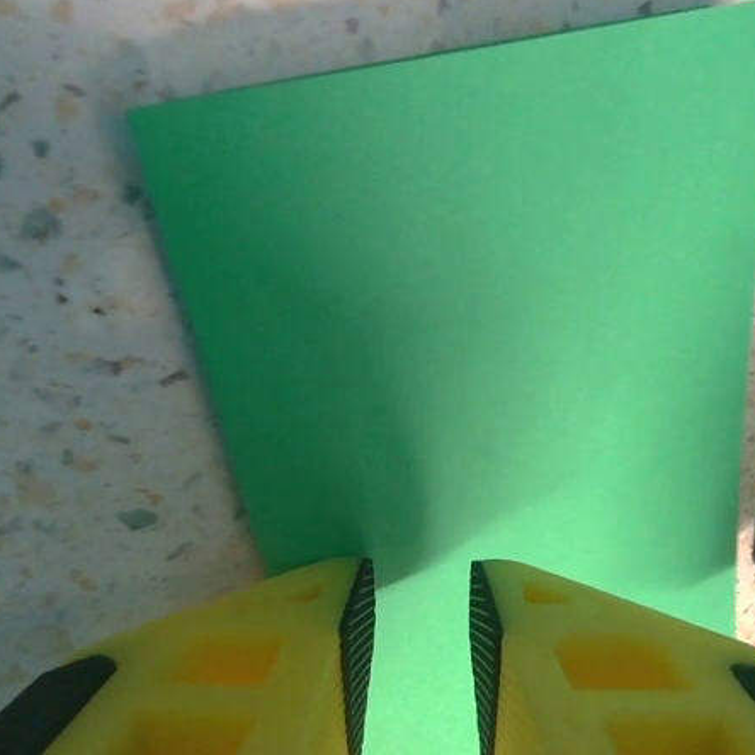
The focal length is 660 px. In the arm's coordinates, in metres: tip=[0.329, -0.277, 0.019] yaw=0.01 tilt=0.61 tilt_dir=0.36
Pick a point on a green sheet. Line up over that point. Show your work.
Green sheet: pixel (465, 271)
Spot straight below the gripper: (395, 563)
Error right in the picture ~ 0.011 m
Error up in the picture ~ 0.043 m
Picture right, in the arm's axes = (cos(yaw), sin(yaw)) = (cos(0.01), sin(0.01)) = (1.000, 0.010)
Picture up, in the arm's axes = (-sin(yaw), cos(yaw)) = (-0.010, 1.000)
Move = error right * picture right + error up * picture up = 0.011 * (1.000, 0.010) + 0.043 * (-0.010, 1.000) = (0.011, 0.043) m
Target = tip + move = (0.329, -0.277) + (0.011, 0.043) = (0.340, -0.234) m
Length of the move = sqrt(0.011**2 + 0.043**2) = 0.044 m
Lined up before moving (within 0.02 m)? 0.044 >= 0.02, so no
